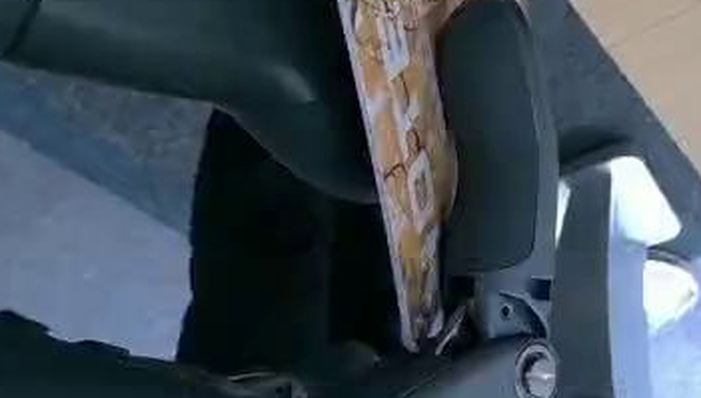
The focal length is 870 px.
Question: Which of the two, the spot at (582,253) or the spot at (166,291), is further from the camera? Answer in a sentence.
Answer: From the camera's viewpoint, the farther of the spot at (582,253) and the spot at (166,291) is the spot at (166,291).

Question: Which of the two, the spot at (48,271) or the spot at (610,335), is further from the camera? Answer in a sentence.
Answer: From the camera's viewpoint, the farther of the spot at (48,271) and the spot at (610,335) is the spot at (48,271).

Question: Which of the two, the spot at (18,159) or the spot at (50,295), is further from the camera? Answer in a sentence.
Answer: From the camera's viewpoint, the farther of the spot at (18,159) and the spot at (50,295) is the spot at (50,295).

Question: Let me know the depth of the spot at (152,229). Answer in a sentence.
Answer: The range from the camera to the spot at (152,229) is 154 cm.

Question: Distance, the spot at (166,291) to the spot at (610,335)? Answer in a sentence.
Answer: The segment joining the spot at (166,291) and the spot at (610,335) has a length of 86 cm.

